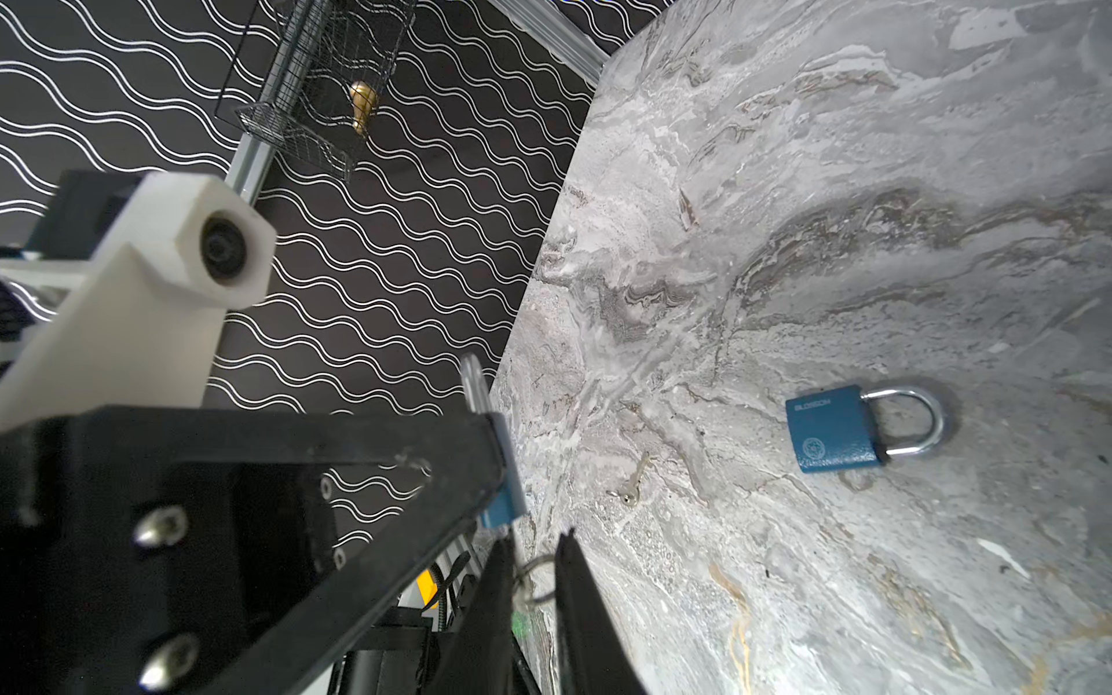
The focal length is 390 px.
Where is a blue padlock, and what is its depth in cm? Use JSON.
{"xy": [831, 423], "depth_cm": 19.7}
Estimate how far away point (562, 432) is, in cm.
41.2
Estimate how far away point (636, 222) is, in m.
0.420
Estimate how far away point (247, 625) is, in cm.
8.1
